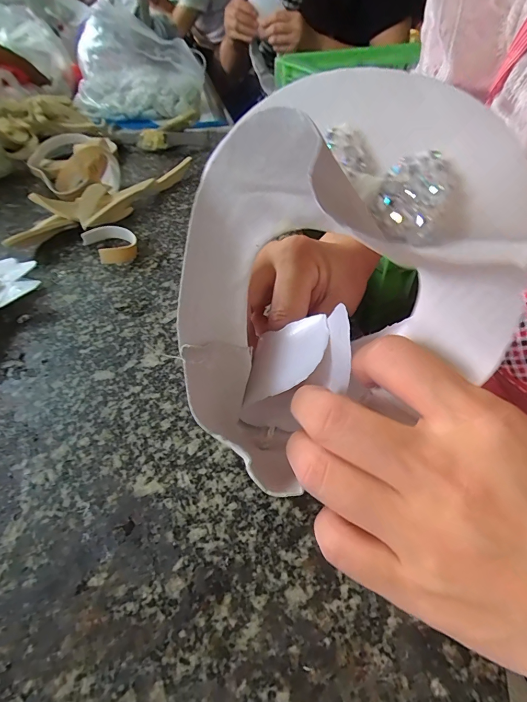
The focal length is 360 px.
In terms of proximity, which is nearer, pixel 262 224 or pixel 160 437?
pixel 262 224

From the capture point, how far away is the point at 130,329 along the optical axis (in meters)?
0.26

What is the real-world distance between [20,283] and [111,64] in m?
0.60

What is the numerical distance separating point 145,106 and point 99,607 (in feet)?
2.56

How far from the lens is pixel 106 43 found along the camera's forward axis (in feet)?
2.07

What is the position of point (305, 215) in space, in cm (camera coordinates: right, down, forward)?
(1.6, -5.0, 13.5)

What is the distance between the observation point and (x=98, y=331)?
0.26 meters

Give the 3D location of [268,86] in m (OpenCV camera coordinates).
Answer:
(0.014, -0.656, 0.898)

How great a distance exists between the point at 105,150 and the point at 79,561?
0.40 m

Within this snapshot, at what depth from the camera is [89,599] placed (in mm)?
144

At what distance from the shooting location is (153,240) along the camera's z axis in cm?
34.3

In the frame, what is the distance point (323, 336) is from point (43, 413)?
16.5 cm

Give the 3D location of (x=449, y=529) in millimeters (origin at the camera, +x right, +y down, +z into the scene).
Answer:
(51, 49, 100)

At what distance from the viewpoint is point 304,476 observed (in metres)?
0.12

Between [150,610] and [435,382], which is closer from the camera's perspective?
[435,382]

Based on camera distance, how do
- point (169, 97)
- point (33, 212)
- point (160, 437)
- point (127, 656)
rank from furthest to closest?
point (169, 97) → point (33, 212) → point (160, 437) → point (127, 656)

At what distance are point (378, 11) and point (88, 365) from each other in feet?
3.71

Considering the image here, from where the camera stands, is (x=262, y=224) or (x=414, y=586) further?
(x=262, y=224)

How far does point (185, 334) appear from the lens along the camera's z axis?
144 millimetres

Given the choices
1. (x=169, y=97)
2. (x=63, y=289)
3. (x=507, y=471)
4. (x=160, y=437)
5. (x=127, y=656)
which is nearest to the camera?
(x=507, y=471)

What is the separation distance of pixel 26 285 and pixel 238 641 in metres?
0.27

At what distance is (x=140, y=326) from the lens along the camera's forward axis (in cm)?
25.8

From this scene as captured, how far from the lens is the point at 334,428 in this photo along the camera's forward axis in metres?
0.11
